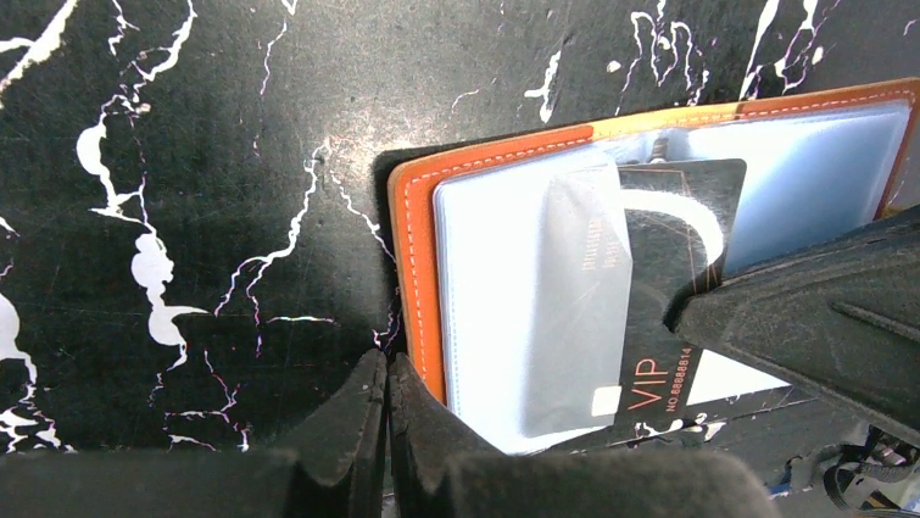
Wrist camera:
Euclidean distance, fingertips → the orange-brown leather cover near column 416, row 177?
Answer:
5.4 centimeters
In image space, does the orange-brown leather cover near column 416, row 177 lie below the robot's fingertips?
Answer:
no
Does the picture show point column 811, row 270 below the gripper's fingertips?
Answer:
no
